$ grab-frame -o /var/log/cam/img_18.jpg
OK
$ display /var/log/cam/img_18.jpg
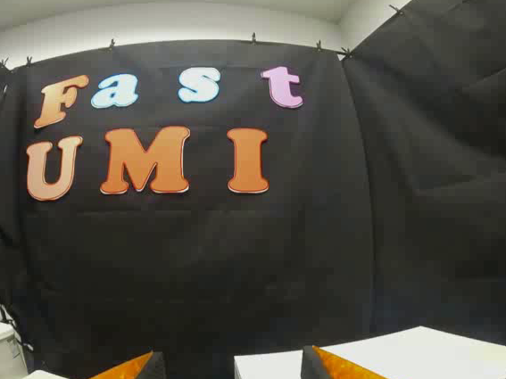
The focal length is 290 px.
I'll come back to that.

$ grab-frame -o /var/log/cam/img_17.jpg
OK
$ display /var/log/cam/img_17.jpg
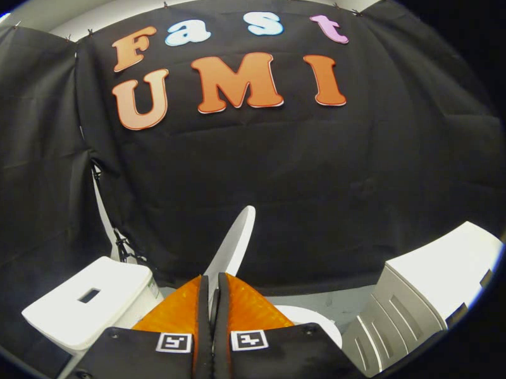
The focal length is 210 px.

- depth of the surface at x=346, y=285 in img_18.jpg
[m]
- Around 1.200 m.
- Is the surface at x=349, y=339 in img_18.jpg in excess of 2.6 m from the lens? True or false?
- false
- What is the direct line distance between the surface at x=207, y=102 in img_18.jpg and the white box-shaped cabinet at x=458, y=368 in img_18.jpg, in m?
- About 1.449 m, straight-line.
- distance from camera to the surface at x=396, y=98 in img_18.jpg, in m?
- Depth: 1.187 m.
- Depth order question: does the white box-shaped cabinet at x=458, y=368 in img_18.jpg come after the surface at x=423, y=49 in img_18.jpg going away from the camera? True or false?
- false
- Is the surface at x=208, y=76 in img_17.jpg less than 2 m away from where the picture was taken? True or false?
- true
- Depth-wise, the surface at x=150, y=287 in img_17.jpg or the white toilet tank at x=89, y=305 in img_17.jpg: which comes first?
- That's the white toilet tank at x=89, y=305 in img_17.jpg.
